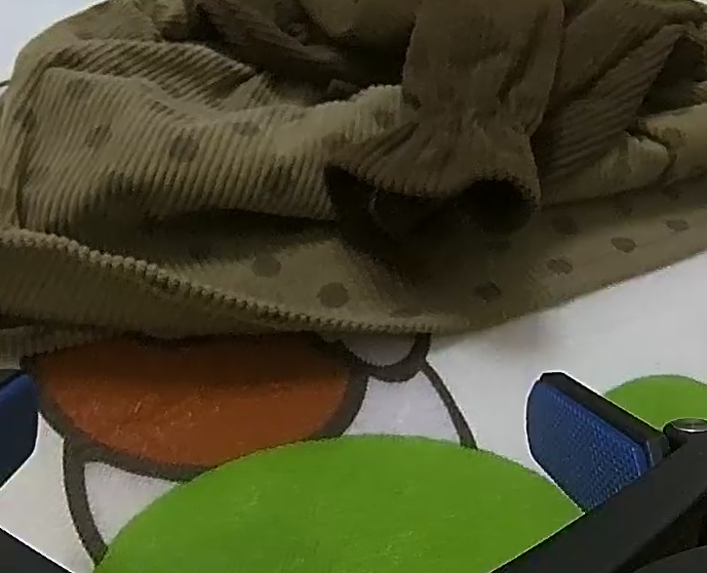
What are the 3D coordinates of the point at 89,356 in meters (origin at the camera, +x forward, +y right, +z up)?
(0.212, -0.075, -0.021)

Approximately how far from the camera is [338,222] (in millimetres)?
249

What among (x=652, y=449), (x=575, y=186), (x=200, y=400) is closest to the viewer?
(x=652, y=449)

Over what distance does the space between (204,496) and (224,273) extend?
0.252ft

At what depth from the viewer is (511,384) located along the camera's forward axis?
0.728ft

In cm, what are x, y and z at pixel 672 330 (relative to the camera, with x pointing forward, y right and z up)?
(24.4, 10.7, -1.7)

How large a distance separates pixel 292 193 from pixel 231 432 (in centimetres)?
7.8

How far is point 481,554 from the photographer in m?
0.18

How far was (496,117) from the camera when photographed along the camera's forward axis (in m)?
0.22

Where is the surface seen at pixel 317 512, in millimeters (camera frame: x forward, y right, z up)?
(184, -8, -55)

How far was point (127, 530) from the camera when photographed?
173 millimetres

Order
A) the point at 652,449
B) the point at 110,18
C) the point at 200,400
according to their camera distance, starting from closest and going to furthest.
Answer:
the point at 652,449 < the point at 200,400 < the point at 110,18

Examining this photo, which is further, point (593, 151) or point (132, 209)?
point (593, 151)

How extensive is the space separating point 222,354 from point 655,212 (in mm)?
174

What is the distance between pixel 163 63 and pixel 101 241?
9.2cm

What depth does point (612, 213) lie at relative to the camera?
0.921 feet

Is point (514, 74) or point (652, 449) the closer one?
point (652, 449)

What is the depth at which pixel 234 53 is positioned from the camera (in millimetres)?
322

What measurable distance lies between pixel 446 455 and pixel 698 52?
0.709ft

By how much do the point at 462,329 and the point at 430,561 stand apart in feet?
0.27

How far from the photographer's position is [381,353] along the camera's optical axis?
0.23m

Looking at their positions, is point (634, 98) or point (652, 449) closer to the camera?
point (652, 449)

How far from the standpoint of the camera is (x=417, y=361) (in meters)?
0.23
